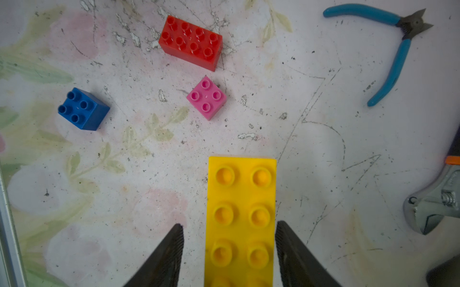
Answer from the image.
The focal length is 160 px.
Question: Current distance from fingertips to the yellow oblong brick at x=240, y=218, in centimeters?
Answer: Approx. 2.8 cm.

